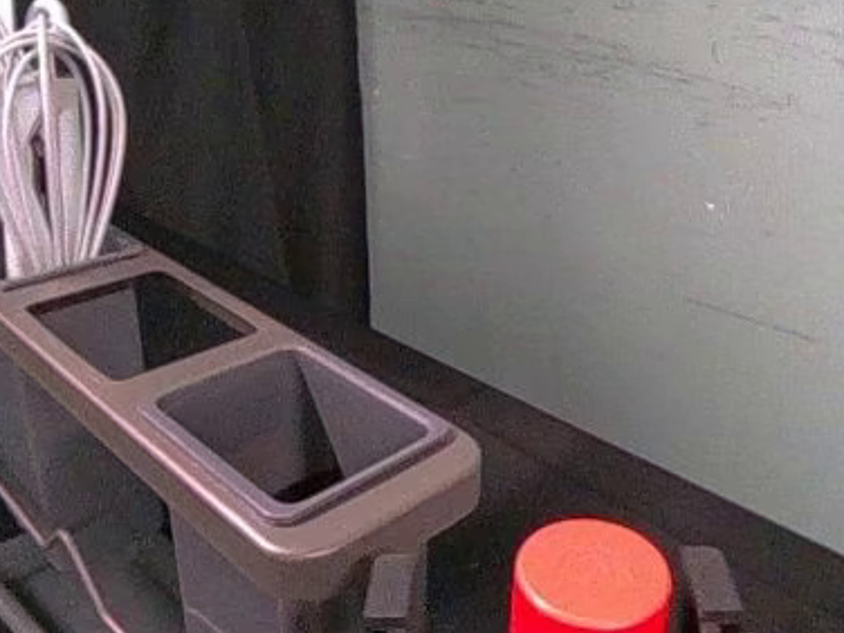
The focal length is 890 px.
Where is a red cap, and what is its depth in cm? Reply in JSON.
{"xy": [591, 593], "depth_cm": 15.7}
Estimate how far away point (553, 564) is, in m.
0.163
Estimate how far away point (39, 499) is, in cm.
31.8
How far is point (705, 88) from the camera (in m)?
0.731
